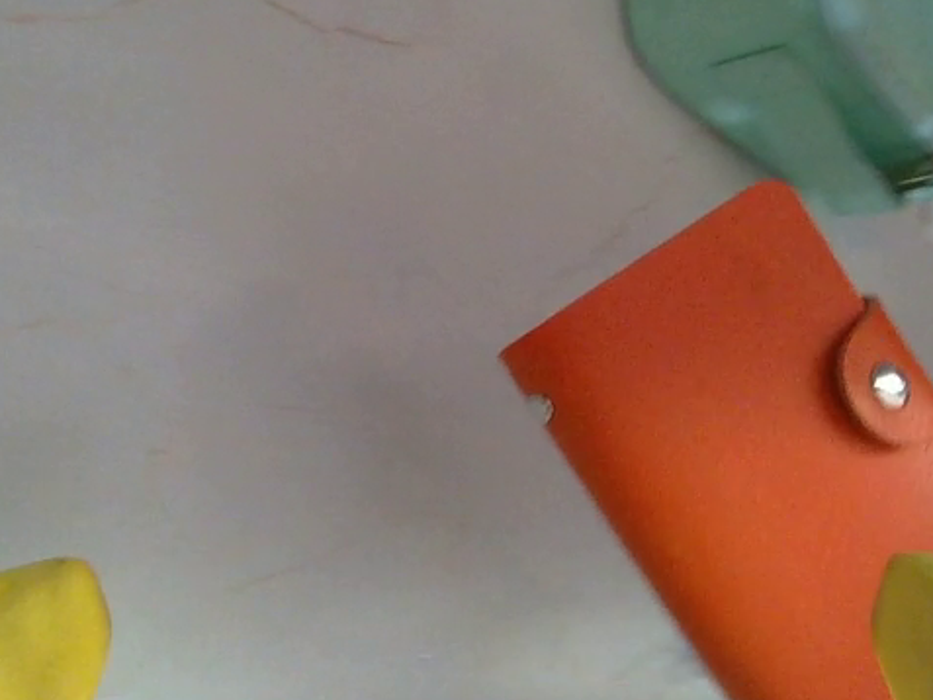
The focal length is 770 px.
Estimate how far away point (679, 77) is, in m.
0.337
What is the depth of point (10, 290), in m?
0.173
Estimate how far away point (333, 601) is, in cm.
22.5
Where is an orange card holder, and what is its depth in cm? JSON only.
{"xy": [750, 419], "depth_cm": 15.3}
